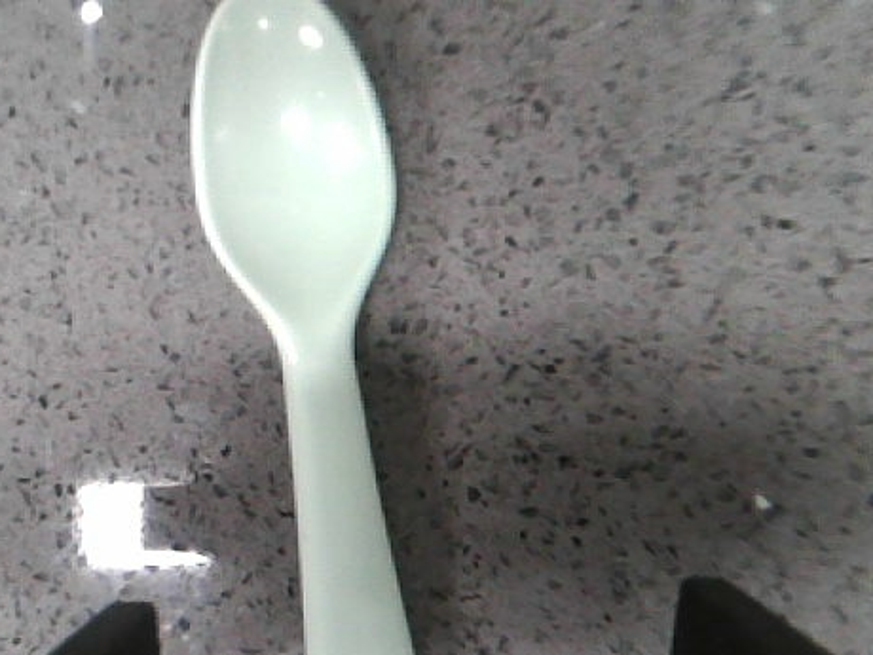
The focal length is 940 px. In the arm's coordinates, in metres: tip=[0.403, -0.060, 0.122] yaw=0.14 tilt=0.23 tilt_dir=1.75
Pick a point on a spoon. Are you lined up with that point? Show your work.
Spoon: pixel (291, 150)
Where the gripper would land: (411, 541)
Gap right in the picture ≈ -0.021 m
Gap up in the picture ≈ 0.067 m
Picture right, in the arm's axes = (cos(yaw), sin(yaw)) = (cos(0.14), sin(0.14)) = (0.990, 0.140)
Picture up, in the arm's axes = (-sin(yaw), cos(yaw)) = (-0.140, 0.990)
Move = gap right × picture right + gap up × picture up = -0.021 × (0.990, 0.140) + 0.067 × (-0.140, 0.990) = (-0.030, 0.063) m
Target = tip + move = (0.403, -0.060) + (-0.030, 0.063) = (0.373, 0.003) m
Length of the move = √((-0.030)² + 0.063²) = 0.070 m
Lined up (within 0.02 m)? 0.070 ≥ 0.02, so no
